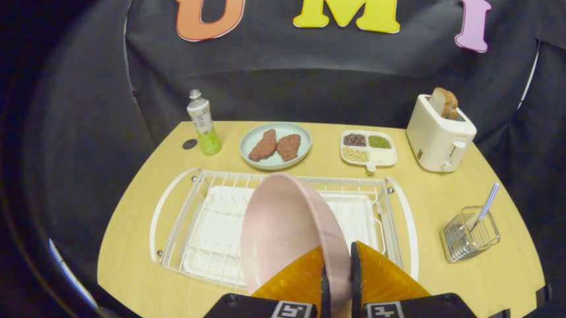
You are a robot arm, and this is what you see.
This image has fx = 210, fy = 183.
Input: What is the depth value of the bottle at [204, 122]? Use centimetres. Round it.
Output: 55 centimetres
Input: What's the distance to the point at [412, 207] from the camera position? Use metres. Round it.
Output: 0.41 metres
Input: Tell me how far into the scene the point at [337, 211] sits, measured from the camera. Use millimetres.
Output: 425 millimetres
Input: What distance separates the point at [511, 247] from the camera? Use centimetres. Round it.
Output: 23 centimetres
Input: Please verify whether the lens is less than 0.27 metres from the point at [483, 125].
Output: no
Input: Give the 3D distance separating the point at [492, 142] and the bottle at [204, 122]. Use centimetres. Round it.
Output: 126 centimetres
